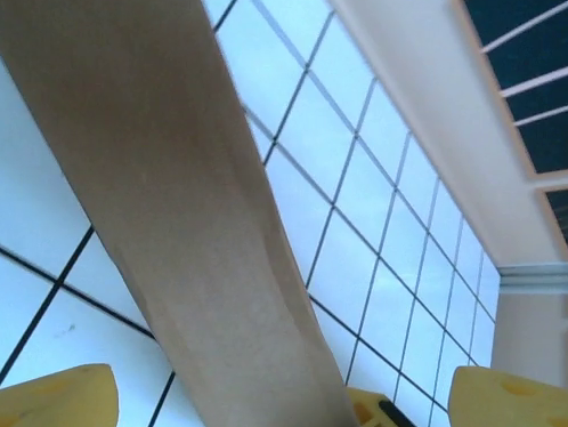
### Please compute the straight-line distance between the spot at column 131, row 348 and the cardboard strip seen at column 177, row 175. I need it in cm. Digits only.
20.2

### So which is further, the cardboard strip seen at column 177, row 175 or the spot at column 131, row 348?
spot at column 131, row 348

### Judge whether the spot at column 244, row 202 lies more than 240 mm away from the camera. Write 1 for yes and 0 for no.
0

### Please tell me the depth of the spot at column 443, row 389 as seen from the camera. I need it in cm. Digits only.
60.9

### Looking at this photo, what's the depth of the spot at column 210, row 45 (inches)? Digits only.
4.5

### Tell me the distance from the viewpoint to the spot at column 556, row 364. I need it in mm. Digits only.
766

